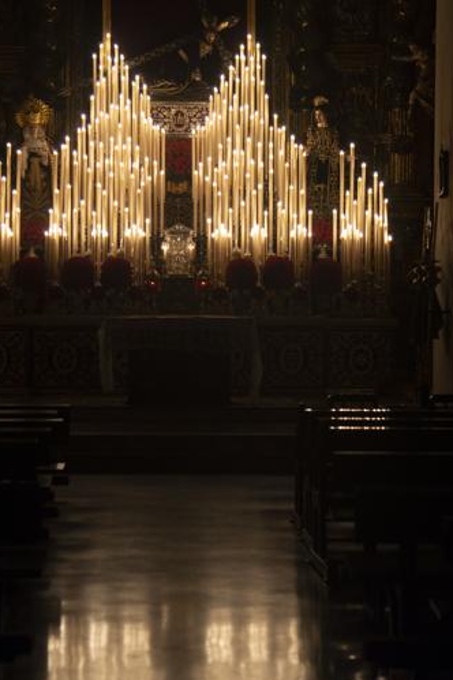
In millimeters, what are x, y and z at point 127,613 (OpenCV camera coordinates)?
(-408, 1126, 6707)

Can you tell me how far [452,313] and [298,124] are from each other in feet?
20.0

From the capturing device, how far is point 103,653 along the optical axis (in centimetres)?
600

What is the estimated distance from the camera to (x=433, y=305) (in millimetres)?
13570

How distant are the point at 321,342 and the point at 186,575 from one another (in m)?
8.40

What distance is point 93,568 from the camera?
7741mm

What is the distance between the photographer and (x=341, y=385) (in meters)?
16.0

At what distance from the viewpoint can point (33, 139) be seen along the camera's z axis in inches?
736

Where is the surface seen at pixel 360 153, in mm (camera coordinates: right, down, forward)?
(1570, -2177, 19041)

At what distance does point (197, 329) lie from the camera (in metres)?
14.6

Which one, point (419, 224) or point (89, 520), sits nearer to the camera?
point (89, 520)

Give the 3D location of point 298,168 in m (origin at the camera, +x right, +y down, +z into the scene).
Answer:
(0.72, -1.73, 16.43)

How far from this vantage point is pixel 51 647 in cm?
608

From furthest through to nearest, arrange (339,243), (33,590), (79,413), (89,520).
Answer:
(339,243), (79,413), (89,520), (33,590)

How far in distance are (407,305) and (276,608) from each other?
11.6 meters

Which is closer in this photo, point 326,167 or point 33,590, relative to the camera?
point 33,590

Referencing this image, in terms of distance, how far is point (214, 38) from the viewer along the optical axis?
19.1 metres

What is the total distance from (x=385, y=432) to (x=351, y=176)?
9.60m

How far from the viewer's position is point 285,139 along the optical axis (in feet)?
56.7

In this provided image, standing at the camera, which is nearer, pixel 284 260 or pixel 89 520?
pixel 89 520

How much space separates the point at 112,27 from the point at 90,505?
34.0 ft

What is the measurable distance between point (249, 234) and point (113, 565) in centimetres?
893

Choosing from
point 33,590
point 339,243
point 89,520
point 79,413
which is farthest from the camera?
point 339,243
